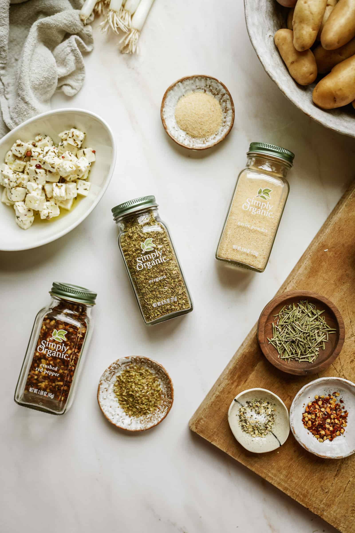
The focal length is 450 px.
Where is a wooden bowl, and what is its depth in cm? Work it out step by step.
Location: (323, 354)
Edges: (259, 319), (342, 345)
Size in pixels = √((342 − 259)² + (345 − 319)²) = 87 px
True size ≈ 7.3 cm
Depth = focal length × true size / size in pixels = 450 × 7.3 / 87 = 37.8 cm
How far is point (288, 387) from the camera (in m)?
0.394
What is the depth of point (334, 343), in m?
0.377
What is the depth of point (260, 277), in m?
0.409
